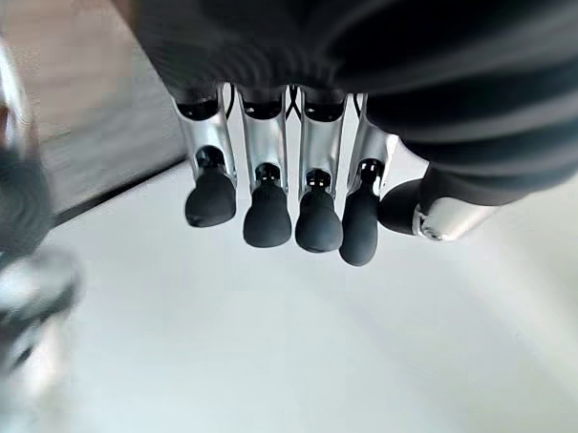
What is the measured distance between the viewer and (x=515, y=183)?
7.9 cm

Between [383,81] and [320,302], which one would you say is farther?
[320,302]

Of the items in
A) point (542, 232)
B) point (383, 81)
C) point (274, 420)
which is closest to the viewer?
point (383, 81)

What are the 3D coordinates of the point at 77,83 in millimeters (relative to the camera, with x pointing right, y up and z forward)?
(-600, 378, 879)

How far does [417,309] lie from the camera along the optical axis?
0.942 m

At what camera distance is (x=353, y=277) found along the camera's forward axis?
99.1 centimetres

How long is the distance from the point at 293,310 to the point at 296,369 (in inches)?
6.62

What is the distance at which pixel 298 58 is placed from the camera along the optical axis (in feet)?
0.266

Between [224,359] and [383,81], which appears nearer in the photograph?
[383,81]

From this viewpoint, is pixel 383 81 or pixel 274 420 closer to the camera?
pixel 383 81

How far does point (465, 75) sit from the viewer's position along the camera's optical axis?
62 millimetres

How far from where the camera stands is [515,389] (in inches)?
32.99

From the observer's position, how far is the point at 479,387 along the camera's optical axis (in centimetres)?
83.5

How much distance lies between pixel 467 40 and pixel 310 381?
904 mm

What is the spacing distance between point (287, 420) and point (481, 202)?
33.29 inches

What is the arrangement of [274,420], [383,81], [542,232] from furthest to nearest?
[542,232] → [274,420] → [383,81]

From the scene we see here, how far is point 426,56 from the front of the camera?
6.0cm

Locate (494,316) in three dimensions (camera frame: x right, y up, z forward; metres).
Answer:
(0.658, -0.320, 0.942)

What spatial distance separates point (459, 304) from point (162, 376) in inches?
36.02

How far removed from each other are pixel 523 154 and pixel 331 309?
3.012ft

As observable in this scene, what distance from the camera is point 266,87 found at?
0.111 metres

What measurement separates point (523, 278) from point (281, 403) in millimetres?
897

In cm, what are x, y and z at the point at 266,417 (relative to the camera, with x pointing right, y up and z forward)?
(-5.9, -52.2, 75.4)
